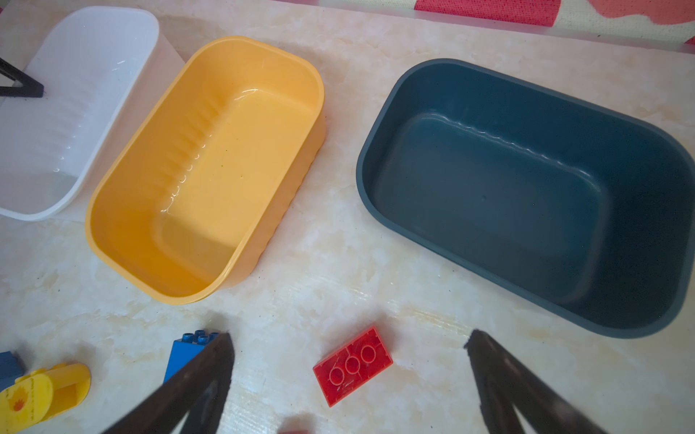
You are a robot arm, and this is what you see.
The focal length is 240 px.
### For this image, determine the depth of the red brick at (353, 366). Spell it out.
Twenty-one centimetres.

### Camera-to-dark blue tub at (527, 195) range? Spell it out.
Twenty-five centimetres.

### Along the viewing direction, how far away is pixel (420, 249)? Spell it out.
Twenty-five centimetres.

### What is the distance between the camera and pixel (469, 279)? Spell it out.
Twenty-four centimetres.

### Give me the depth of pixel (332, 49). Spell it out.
Thirty-three centimetres.

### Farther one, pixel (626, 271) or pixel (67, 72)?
Pixel (67, 72).

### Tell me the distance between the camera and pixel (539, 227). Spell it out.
Twenty-four centimetres.

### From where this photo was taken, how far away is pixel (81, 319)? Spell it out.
Twenty-seven centimetres.

